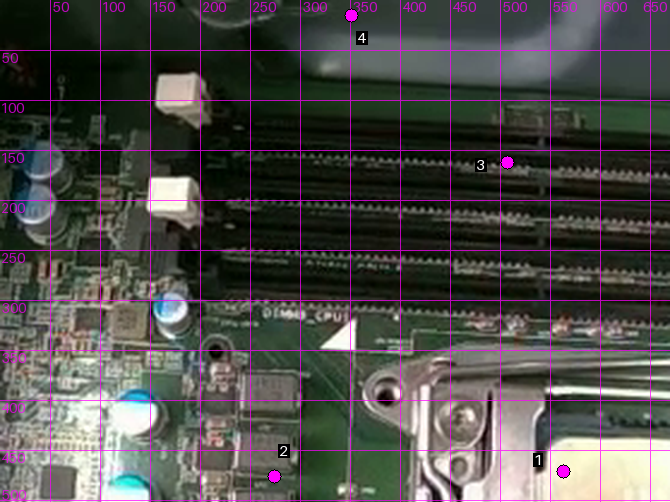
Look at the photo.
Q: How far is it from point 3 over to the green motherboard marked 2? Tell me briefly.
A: Somewhere around 7.5 centimeters.
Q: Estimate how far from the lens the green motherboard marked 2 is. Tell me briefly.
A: 16.8 centimeters, roughly.
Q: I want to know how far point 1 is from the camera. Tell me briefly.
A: I'd estimate 16.3 centimeters.
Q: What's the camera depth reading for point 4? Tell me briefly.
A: Maybe 18.3 centimeters.
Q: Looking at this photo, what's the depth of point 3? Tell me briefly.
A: Approximately 18.6 centimeters.
